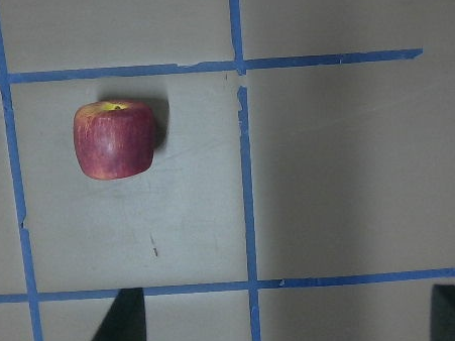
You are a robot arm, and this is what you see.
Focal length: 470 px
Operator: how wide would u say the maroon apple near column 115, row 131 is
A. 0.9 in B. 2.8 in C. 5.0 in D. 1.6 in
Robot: B.
